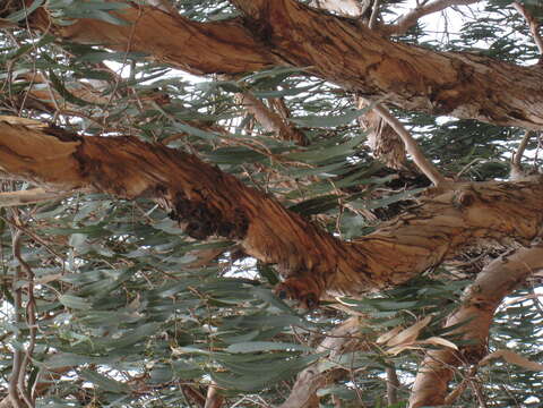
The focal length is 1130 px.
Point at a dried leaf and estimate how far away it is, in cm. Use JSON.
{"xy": [410, 333], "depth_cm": 298.8}
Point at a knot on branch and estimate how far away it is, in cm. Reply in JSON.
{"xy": [207, 219], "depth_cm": 267.4}
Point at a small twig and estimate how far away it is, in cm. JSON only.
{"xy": [412, 146], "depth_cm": 361.5}
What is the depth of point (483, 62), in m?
3.606
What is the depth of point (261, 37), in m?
3.012
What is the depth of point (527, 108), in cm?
358.2
